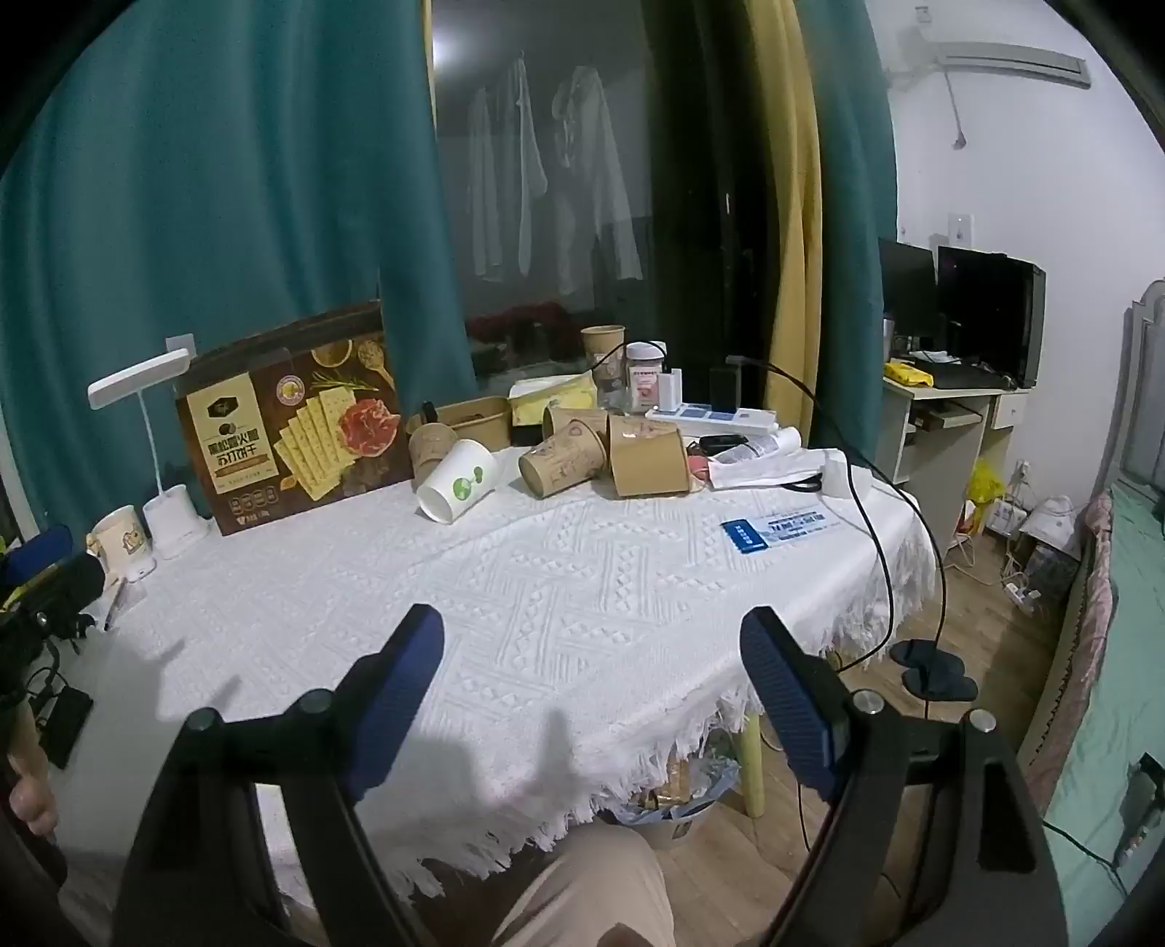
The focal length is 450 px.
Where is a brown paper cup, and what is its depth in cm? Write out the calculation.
Pixel: (572, 455)
Endpoints: (547, 439), (578, 482)
Apparent size = sqrt((578 - 547)^2 + (482 - 439)^2) = 53 px
True size: about 6.3 cm
Depth = focal length * true size / apparent size = 450 * 6.3 / 53 = 53.5 cm
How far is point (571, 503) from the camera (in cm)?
50.7
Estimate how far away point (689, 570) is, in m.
0.38
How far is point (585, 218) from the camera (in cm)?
107.3
